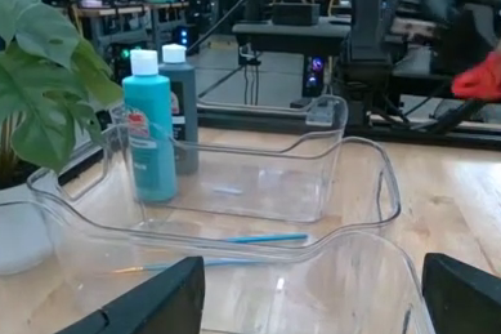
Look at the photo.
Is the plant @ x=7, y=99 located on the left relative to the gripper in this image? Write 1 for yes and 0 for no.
1
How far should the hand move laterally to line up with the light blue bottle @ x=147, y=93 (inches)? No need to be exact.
Probably 6 in to the left.
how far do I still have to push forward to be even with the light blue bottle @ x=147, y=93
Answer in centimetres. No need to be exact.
Close to 35 cm.
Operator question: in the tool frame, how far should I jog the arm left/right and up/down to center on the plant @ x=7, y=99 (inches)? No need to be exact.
It's 7 in to the left and 1 in up.
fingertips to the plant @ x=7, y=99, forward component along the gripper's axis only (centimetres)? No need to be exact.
17 cm or so.
